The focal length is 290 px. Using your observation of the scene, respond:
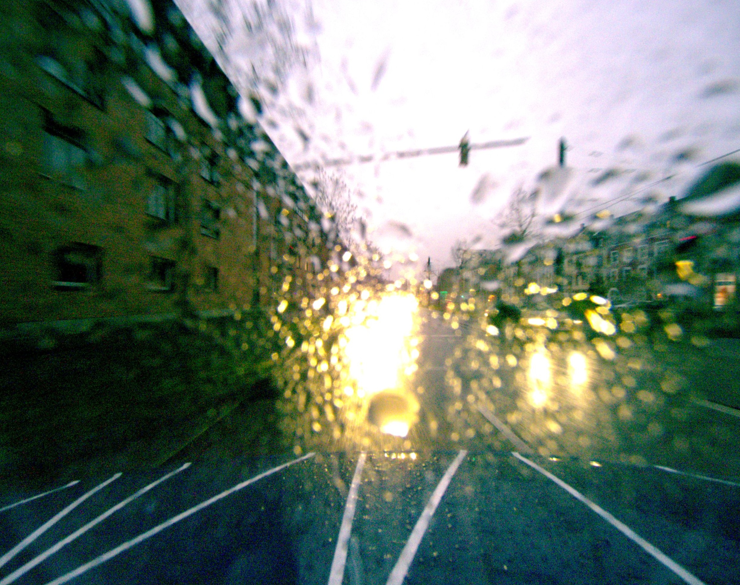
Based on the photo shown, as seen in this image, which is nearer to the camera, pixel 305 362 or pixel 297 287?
pixel 305 362

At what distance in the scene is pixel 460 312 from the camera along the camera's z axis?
26.6 meters

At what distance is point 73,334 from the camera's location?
9.36 meters

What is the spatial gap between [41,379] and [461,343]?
1005 centimetres

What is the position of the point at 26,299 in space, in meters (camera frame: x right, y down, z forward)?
(-9.72, 0.21, 8.14)

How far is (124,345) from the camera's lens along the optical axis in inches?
330

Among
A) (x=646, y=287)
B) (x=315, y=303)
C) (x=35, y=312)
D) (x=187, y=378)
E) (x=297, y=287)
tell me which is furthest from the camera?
(x=646, y=287)

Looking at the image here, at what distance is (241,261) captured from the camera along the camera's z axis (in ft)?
67.8

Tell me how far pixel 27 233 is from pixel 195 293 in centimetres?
752

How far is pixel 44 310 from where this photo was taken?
8.57 meters

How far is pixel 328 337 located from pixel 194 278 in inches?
358

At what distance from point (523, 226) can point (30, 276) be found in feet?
68.9

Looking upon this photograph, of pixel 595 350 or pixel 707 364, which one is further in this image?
pixel 595 350

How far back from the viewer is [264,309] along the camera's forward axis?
80.8ft

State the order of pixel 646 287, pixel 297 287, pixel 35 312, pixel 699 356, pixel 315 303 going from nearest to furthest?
pixel 699 356
pixel 35 312
pixel 297 287
pixel 315 303
pixel 646 287

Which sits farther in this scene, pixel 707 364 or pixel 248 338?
pixel 248 338

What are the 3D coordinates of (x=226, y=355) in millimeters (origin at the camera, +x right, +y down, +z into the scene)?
(-3864, 1692, 7773)

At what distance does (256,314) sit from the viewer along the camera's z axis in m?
22.0

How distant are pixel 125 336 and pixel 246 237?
42.1ft

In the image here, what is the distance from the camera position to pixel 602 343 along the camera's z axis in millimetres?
9573

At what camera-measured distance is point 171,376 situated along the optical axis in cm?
498

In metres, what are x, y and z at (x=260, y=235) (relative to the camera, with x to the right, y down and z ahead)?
(-8.91, -4.66, 24.01)

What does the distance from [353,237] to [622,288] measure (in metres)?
48.8
